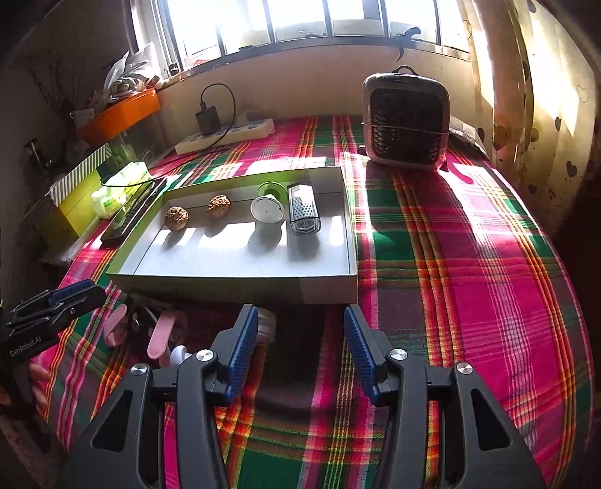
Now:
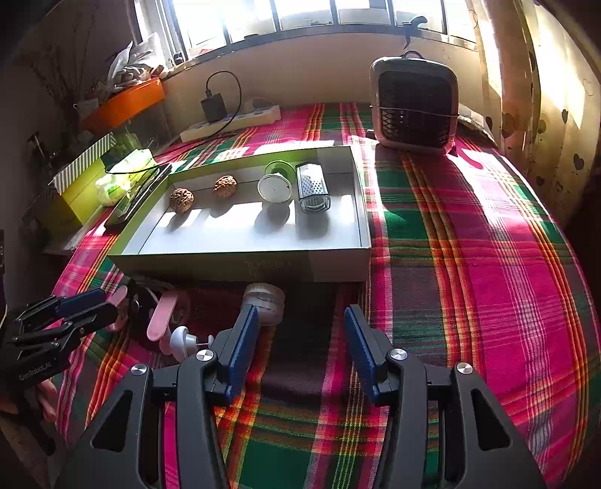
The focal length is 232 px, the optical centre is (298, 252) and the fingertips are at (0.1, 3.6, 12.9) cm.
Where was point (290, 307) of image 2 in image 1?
[281, 328]
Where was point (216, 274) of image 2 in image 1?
[211, 295]
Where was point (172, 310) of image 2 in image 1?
[171, 330]
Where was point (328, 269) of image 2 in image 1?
[317, 292]
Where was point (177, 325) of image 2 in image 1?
[176, 344]
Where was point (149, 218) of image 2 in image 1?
[145, 236]
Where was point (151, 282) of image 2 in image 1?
[149, 301]
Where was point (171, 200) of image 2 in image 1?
[166, 218]
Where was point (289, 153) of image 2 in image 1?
[281, 173]
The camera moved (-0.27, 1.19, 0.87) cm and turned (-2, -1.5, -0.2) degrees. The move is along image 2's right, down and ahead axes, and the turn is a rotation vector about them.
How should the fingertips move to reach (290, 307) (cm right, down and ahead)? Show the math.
In image 1: (281, 328)
Lens distortion: too large to triangulate
Depth ~ 15.6 cm
Right of the camera = (x - centre x) * depth / focal length = (290 - 298) * 15.6 / 232 = -0.5 cm
Down from the camera = (y - centre y) * depth / focal length = (307 - 252) * 15.6 / 232 = 3.7 cm
Offset = (right, down, depth) - fingertips = (-0.5, 3.7, 15.6) - (0.1, 3.6, 12.9) = (-0.6, 0.1, 2.7) cm
Between the fingers? no
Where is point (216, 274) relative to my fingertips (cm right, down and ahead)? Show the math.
In image 1: (211, 295)
Lens distortion: too large to triangulate
Depth ~ 17.0 cm
Right of the camera ~ -6.4 cm
Down from the camera ~ 1.7 cm
Offset = (right, down, depth) - fingertips = (-6.4, 1.7, 17.0) - (0.1, 3.6, 12.9) = (-6.5, -1.9, 4.1) cm
Between the fingers? no
